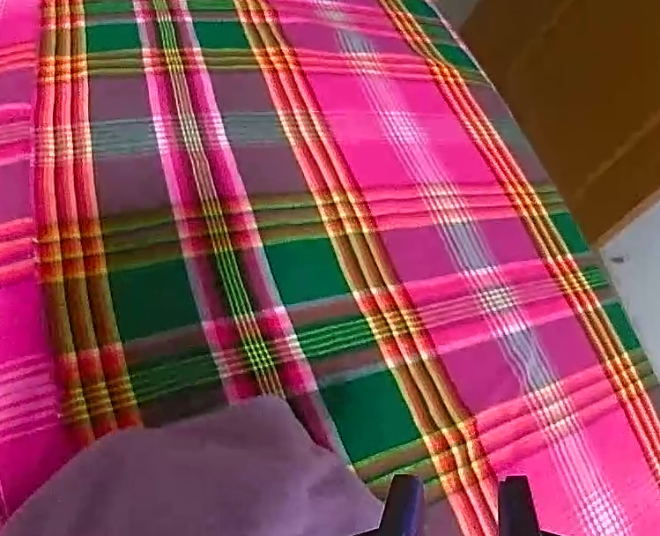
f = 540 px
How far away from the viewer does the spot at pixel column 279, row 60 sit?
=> 35.7 cm
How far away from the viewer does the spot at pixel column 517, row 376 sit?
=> 27.4 cm
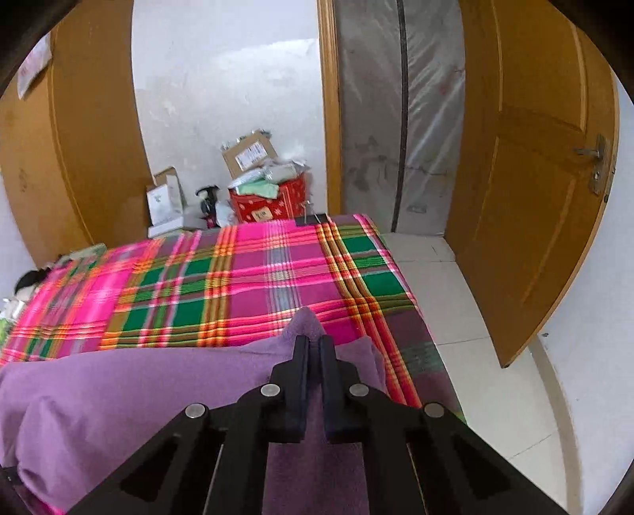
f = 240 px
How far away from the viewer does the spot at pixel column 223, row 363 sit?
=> 16.8 cm
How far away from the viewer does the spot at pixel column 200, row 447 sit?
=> 5.3 cm
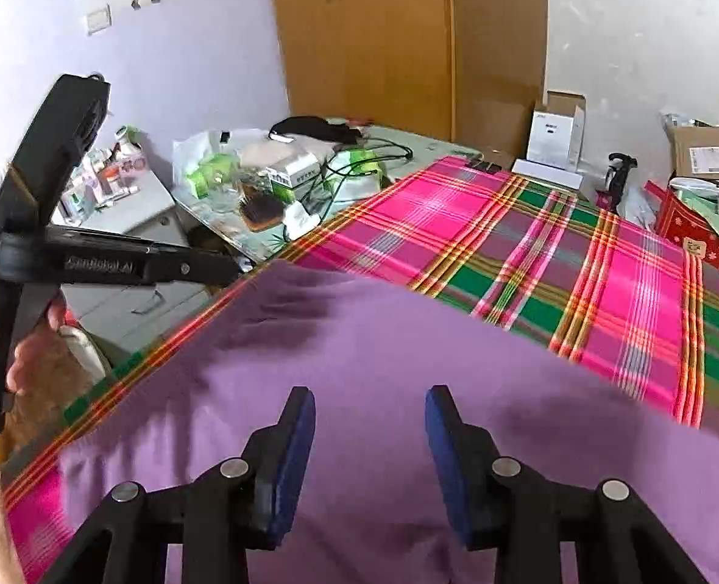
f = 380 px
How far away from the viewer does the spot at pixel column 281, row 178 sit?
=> 70.8 cm
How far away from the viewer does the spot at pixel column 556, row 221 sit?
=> 40.7 cm
